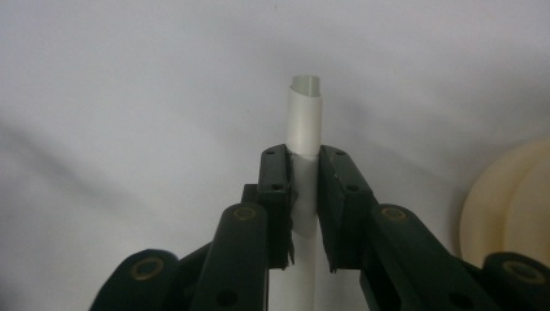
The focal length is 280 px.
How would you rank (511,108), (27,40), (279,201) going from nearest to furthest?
1. (279,201)
2. (511,108)
3. (27,40)

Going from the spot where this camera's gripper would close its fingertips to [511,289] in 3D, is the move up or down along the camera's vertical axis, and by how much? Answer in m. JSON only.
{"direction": "down", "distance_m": 0.017}

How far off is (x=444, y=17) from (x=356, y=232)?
0.159 metres

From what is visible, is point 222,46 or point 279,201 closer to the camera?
point 279,201

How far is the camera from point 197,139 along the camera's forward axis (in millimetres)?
175

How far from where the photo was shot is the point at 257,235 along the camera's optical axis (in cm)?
6.1

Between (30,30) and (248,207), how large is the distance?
0.234 metres

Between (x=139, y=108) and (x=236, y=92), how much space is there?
65 millimetres

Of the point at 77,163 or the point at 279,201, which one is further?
the point at 77,163

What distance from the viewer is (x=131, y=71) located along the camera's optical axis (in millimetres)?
186

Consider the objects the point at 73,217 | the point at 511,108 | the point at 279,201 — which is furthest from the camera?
the point at 73,217

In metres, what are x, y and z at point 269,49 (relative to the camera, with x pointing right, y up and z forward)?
(-0.003, 0.066, 0.177)

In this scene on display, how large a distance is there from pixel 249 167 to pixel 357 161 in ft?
0.207

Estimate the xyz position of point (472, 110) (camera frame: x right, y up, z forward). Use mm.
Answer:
(112, 25, 158)

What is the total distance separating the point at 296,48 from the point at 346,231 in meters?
0.133

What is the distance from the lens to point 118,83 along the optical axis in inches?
7.33

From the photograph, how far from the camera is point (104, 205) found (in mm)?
176

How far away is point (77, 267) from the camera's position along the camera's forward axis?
6.82 inches

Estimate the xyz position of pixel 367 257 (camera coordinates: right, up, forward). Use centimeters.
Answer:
(2.4, -2.7, 7.4)

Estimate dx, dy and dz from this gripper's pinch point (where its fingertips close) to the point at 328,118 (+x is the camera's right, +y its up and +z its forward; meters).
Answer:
(0.023, 0.028, 0.055)

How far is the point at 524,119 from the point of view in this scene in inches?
6.07

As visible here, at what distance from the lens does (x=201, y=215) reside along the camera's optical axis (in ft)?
0.553

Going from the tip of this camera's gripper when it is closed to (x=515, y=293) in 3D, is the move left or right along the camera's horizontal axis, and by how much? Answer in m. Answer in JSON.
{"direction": "right", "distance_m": 0.033}

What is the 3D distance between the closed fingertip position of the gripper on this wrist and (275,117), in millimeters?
66

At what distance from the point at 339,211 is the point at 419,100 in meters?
0.120

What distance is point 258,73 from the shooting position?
17.6 cm

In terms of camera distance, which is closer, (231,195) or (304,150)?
(304,150)
